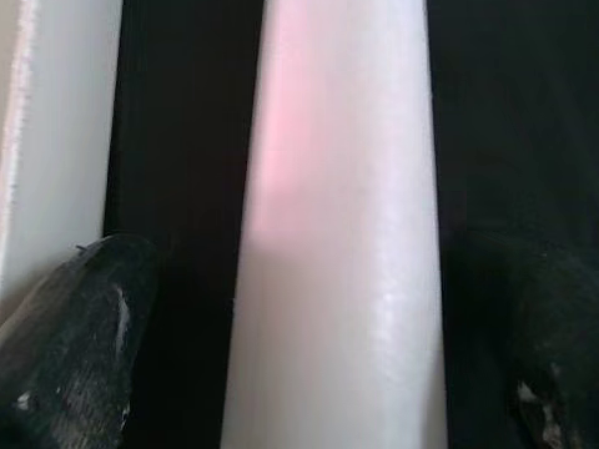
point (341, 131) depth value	8.5 centimeters
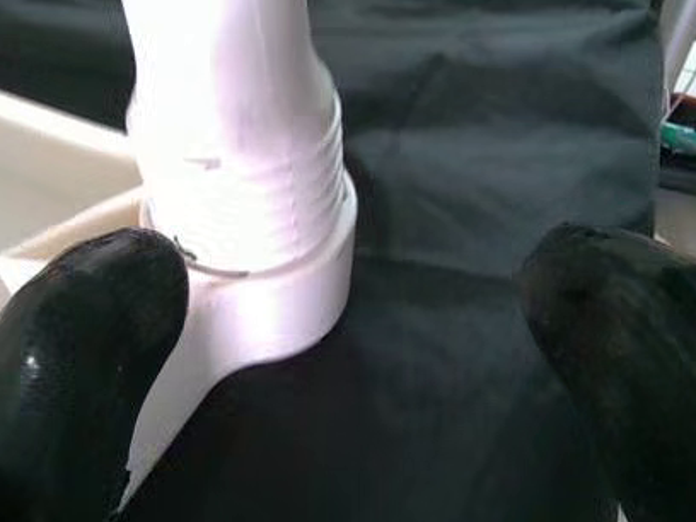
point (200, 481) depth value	17.1 centimeters
